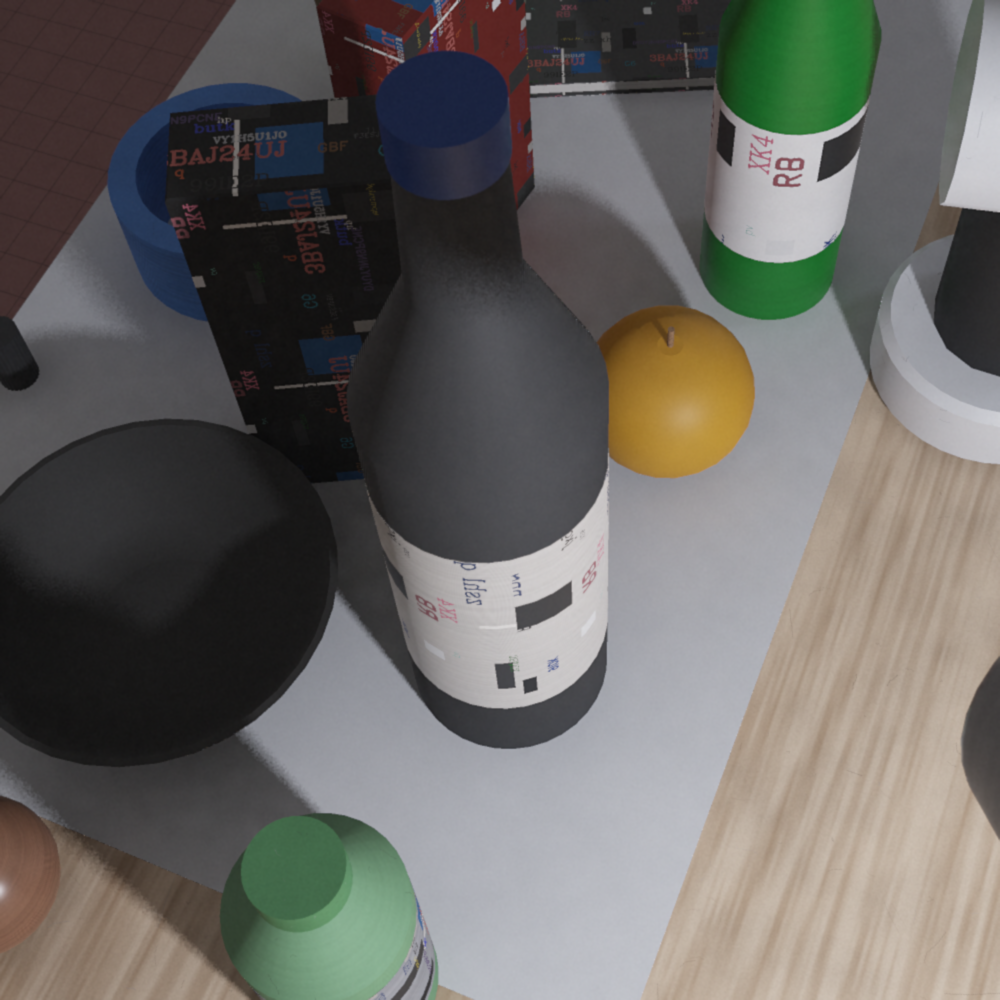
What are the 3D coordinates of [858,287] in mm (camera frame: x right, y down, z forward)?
(159, -95, 690)

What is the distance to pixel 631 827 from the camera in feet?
1.872

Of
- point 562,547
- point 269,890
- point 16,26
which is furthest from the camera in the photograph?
point 16,26

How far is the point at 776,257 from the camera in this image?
2.120 ft

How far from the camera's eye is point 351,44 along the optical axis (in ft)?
1.893

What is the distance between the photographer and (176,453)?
24.71 inches

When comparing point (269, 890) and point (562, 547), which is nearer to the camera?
point (269, 890)

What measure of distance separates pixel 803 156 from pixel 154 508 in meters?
0.294

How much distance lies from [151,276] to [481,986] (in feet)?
1.122

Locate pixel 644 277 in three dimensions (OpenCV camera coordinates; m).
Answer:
(0.065, -0.100, 0.699)

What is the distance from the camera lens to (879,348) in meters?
0.644

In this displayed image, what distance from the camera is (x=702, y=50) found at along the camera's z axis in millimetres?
756

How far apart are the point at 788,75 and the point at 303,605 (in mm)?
269

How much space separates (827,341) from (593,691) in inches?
7.84

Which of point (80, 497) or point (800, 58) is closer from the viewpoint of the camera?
point (800, 58)

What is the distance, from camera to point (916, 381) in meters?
0.623

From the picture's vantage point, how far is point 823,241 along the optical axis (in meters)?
0.646
